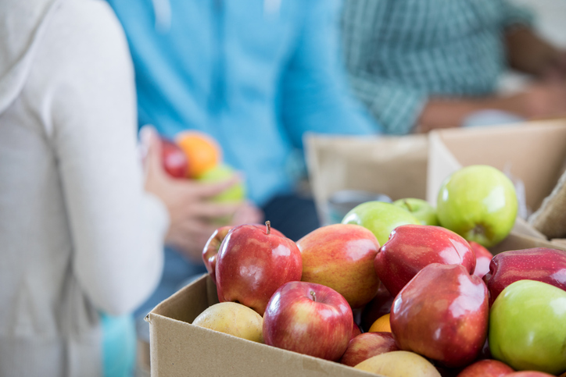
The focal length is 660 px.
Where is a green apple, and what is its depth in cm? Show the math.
Pixel: (478, 204)
Endpoints: (445, 180), (511, 228)
Span in pixels = sqrt((511 - 445)^2 + (228 - 180)^2) = 82 px
Real span ≈ 7.8 cm
Distance from the camera = focal length * real span / span in pixels = 660 * 7.8 / 82 = 62.8 cm
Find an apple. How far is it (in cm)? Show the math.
Pixel: (419, 254)
Endpoints: (374, 264), (467, 241)
Span in pixels = sqrt((467 - 374)^2 + (264 - 241)^2) = 96 px
Real span ≈ 7.3 cm
Distance from the camera = focal length * real span / span in pixels = 660 * 7.3 / 96 = 50.2 cm
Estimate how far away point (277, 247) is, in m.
0.502
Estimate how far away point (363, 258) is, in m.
0.529
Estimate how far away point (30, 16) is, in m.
0.700
